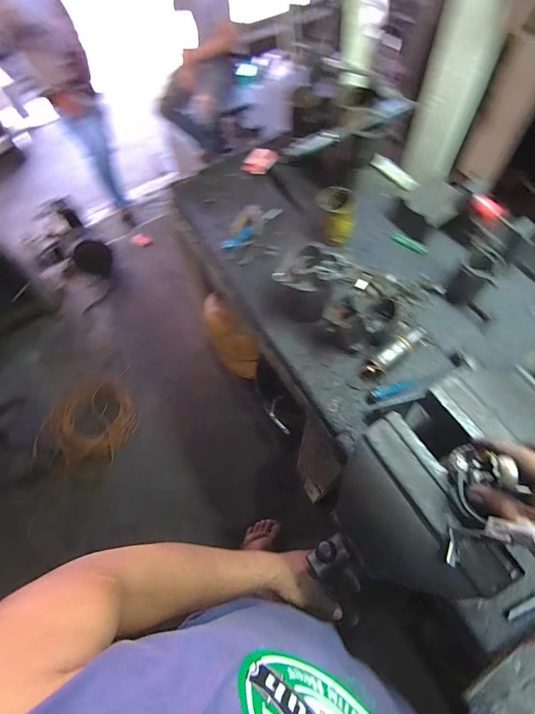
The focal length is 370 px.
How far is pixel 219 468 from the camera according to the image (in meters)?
1.487

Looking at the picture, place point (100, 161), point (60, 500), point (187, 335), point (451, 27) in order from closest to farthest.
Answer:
point (451, 27) < point (60, 500) < point (187, 335) < point (100, 161)

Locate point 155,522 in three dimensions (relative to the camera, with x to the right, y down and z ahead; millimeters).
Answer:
(-434, 639, 1429)

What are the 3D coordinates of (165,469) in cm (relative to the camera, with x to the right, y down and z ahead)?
(-41.8, 46.3, 151.8)

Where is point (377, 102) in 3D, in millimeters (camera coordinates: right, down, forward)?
(230, -533, 774)

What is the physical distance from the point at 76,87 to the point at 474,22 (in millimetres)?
2072

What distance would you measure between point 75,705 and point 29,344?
192.1 cm

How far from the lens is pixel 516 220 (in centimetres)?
75.0

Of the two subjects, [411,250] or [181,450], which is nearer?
[411,250]

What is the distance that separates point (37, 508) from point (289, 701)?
1.483m

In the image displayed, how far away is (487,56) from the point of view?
0.811 metres

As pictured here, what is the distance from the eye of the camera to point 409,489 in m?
0.409

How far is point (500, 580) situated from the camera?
362 millimetres

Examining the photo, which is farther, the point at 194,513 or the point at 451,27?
the point at 194,513

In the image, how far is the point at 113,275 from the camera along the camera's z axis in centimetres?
201.4

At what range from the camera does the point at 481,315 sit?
78.7cm

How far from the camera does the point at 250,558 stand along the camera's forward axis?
52.8 centimetres

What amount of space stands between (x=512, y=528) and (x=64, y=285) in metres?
2.099

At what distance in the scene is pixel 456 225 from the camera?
854 mm

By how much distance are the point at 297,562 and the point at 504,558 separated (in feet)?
0.968

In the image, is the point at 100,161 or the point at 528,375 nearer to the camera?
the point at 528,375

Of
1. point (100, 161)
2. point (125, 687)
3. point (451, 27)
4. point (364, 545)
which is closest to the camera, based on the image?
point (125, 687)

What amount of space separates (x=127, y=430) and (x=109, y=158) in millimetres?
1731
